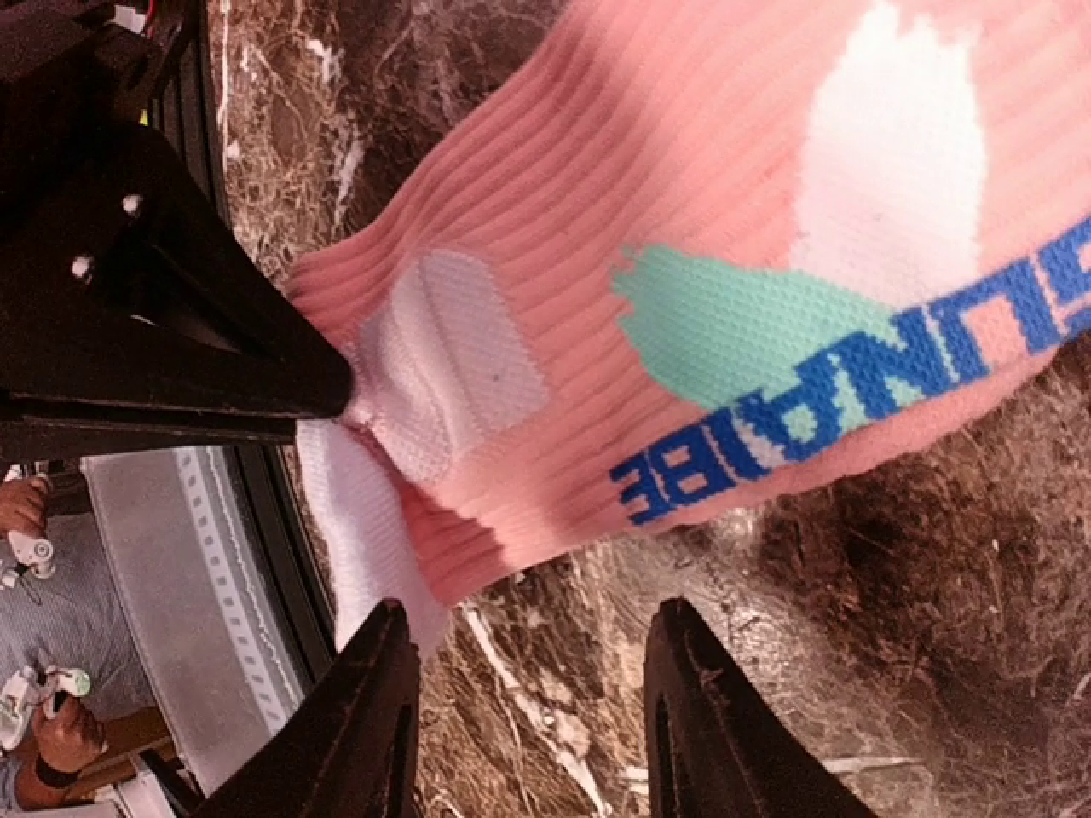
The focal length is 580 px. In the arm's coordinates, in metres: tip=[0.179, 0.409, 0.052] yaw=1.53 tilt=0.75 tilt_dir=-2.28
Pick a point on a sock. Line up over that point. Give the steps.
Sock: at (740, 247)
Going straight down, the gripper lands at: (659, 531)
Error right in the image ≈ 0.022 m
Error up in the image ≈ 0.052 m
Image right, in the arm's axes = (cos(yaw), sin(yaw)) = (cos(1.53), sin(1.53)) = (0.041, 0.999)
Image up, in the arm's axes = (-sin(yaw), cos(yaw)) = (-0.999, 0.041)
Move = error right × image right + error up × image up = 0.022 × (0.041, 0.999) + 0.052 × (-0.999, 0.041) = (-0.051, 0.024) m
Target = tip + move = (0.179, 0.409) + (-0.051, 0.024) = (0.128, 0.433) m
Length of the move = √((-0.051)² + 0.024²) = 0.056 m
Lined up before moving (within 0.02 m)? 0.056 ≥ 0.02, so no
